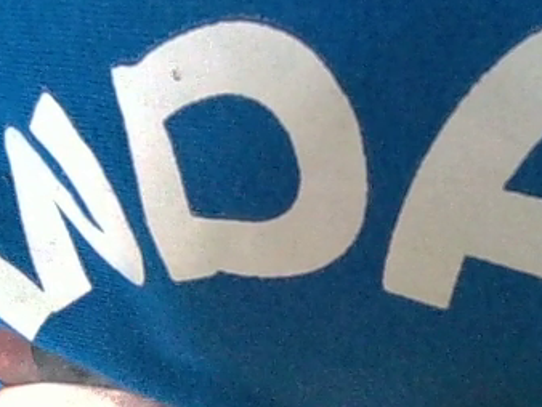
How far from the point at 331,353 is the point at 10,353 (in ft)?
0.20

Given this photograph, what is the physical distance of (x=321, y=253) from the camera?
8.2 cm

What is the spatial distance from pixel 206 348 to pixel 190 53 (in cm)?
4.1

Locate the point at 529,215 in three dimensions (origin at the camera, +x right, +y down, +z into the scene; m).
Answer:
(0.030, 0.001, 0.071)

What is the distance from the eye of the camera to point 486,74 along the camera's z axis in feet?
0.23

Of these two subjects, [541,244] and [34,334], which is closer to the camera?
[541,244]

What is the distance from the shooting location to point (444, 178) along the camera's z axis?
0.07 metres

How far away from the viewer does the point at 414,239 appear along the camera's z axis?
0.08 metres

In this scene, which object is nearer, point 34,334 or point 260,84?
point 260,84

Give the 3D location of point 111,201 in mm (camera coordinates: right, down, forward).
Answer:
(-23, 0, 92)

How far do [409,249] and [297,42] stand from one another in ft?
0.09

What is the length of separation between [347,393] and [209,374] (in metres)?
0.02

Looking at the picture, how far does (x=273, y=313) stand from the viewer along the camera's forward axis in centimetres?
8.7

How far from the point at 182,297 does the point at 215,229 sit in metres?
0.01

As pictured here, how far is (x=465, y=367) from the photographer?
0.08 m

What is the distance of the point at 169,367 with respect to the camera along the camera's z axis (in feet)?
0.31

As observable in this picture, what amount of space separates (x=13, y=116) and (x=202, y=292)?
0.126 ft

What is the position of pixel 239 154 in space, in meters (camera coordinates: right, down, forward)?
(-0.004, -0.006, 0.081)

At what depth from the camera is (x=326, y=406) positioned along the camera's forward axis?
0.09 metres

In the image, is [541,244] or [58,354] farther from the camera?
[58,354]

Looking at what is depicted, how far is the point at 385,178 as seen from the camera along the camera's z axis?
0.08 m
